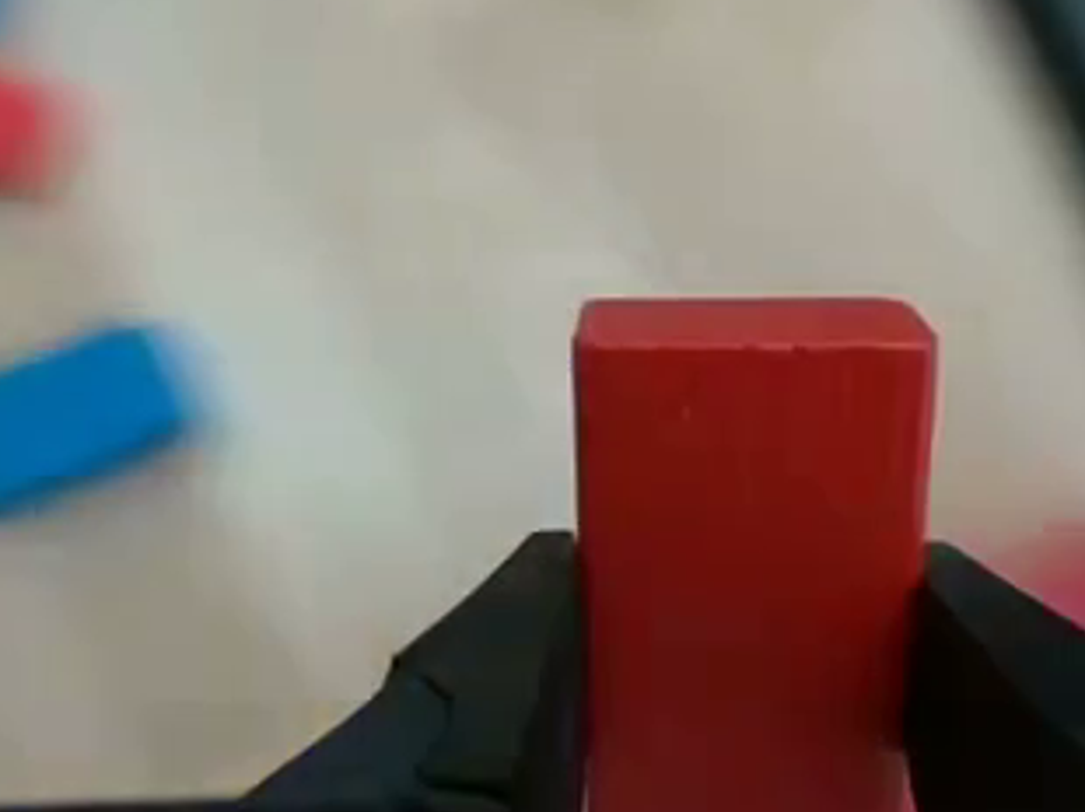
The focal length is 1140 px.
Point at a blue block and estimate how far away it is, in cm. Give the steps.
Location: (64, 418)
Endpoints: (24, 365), (73, 488)
Size in pixels = √((73 - 24)² + (488 - 365)²) = 132 px
Real size ≈ 3.3 cm
Distance = focal length × real size / size in pixels = 1140 × 3.3 / 132 = 28.5 cm
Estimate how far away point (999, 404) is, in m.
0.375
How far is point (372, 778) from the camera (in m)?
0.061
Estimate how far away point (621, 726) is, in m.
0.092
